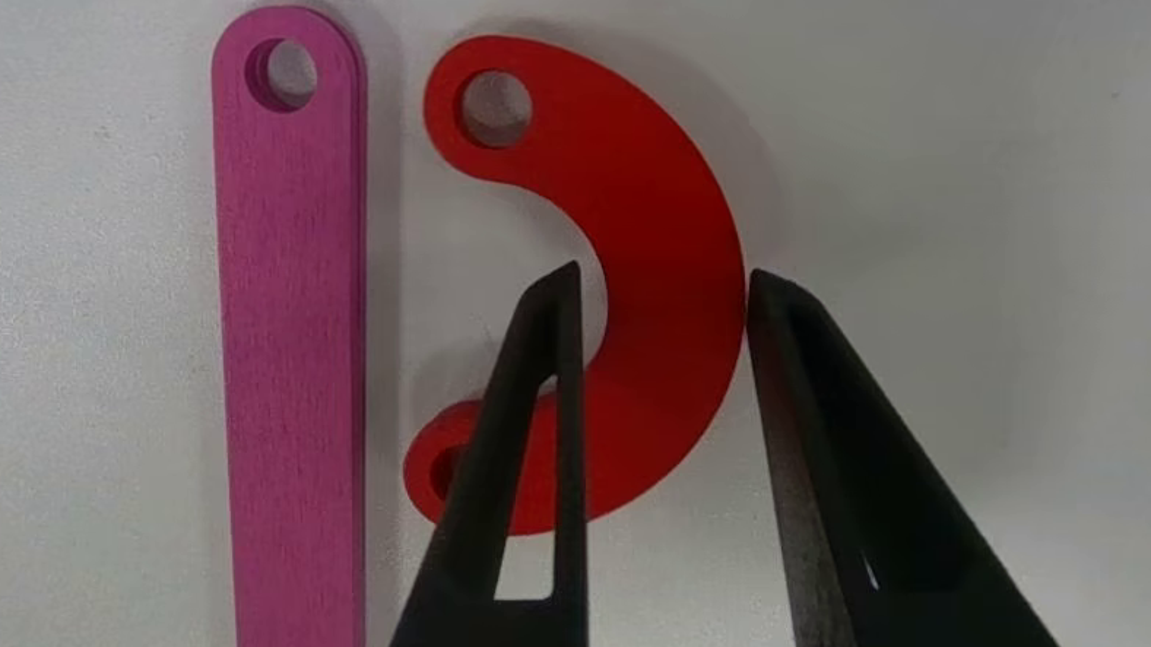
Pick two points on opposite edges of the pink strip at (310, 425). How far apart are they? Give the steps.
Real size ≈ 2.0 cm
Endpoints: (225, 425), (365, 425)
Size in pixels = 365 − 225 = 140 px
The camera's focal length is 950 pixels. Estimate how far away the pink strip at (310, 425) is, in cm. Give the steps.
Distance from the camera = focal length × real size ÷ size in pixels = 950 × 2.0 ÷ 140 = 13.6 cm
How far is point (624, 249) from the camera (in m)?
0.124
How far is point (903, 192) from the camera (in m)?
0.130
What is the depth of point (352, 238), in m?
0.126
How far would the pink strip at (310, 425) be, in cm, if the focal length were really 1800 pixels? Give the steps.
Distance from the camera = focal length × real size ÷ size in pixels = 1800 × 2.0 ÷ 140 = 25.7 cm
